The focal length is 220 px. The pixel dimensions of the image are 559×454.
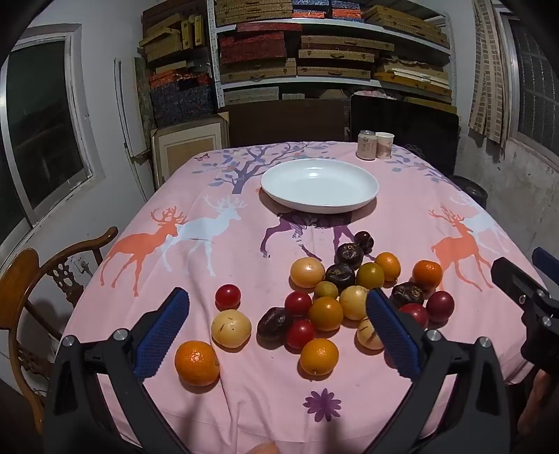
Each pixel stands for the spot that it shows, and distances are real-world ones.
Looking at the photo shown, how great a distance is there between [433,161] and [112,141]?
7.852 ft

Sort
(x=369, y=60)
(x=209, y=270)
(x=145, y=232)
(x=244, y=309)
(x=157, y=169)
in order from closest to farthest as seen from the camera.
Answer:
1. (x=244, y=309)
2. (x=209, y=270)
3. (x=145, y=232)
4. (x=369, y=60)
5. (x=157, y=169)

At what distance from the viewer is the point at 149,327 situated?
68 mm

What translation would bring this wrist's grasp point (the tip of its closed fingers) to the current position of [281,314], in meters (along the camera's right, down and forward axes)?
(0.006, 0.050, 0.074)

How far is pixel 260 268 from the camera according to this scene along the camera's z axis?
300mm

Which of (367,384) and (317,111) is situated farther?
(317,111)

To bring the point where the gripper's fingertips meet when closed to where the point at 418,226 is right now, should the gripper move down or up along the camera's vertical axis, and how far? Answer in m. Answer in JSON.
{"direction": "up", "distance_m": 0.042}

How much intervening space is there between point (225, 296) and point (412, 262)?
272 millimetres

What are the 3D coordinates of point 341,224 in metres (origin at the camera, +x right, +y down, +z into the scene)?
(0.116, -0.010, 0.369)

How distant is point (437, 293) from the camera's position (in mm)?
196

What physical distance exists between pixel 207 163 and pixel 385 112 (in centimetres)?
126.0

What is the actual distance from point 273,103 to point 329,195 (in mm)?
1195

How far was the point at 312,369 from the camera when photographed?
6.31 inches

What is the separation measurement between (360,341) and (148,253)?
0.344 metres

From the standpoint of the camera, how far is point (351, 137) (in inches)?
52.33

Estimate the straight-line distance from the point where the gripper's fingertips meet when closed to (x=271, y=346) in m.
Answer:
0.116

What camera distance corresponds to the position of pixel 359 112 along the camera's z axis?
1218 mm

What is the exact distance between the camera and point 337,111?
1.307 metres

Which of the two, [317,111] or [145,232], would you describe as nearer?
[145,232]

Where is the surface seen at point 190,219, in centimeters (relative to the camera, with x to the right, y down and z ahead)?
(-17.1, -2.2, 40.6)

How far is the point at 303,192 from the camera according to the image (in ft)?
1.505

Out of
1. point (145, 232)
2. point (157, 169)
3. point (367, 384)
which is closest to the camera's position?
point (367, 384)

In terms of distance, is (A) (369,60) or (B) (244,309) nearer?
(B) (244,309)

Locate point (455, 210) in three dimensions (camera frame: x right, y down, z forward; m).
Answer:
(0.425, -0.048, 0.376)

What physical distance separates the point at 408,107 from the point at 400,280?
1.509m

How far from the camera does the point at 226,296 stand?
0.239 meters

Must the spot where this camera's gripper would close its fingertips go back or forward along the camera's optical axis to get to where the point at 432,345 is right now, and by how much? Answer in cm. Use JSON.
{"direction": "back", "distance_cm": 7.7}
